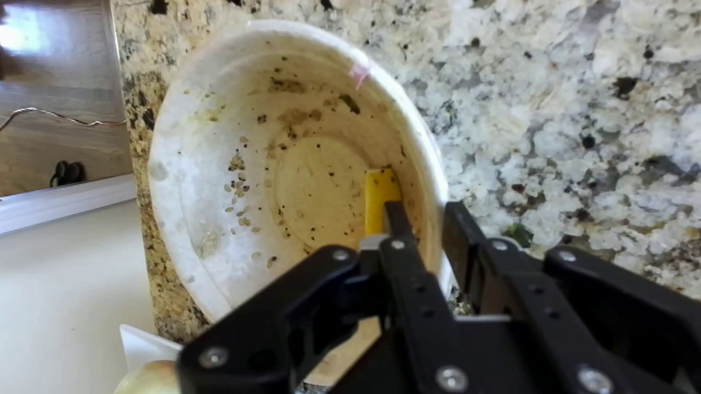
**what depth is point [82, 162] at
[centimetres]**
225.5 centimetres.

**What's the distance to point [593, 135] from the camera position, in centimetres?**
19.7 centimetres.

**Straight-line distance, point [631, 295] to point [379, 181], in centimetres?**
13.4 centimetres.

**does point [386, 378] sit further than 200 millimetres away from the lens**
No.

